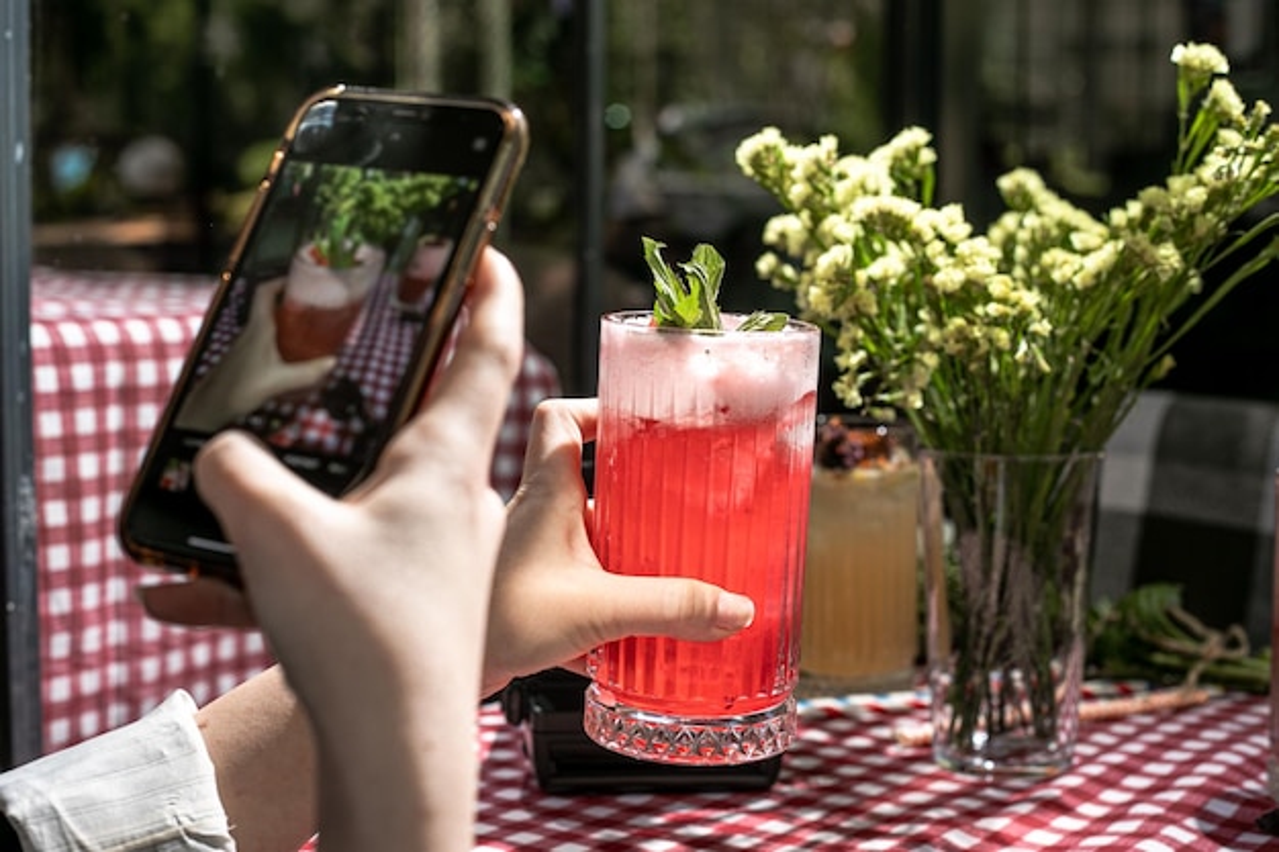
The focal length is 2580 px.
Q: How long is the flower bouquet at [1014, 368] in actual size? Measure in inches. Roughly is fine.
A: 11 inches
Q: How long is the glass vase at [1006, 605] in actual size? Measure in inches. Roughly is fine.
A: 5 inches
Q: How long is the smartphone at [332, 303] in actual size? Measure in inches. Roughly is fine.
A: 6 inches
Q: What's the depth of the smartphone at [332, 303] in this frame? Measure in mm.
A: 673 millimetres
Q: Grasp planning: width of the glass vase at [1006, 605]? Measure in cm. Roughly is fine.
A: 6 centimetres
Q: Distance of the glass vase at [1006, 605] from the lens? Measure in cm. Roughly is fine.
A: 101 centimetres
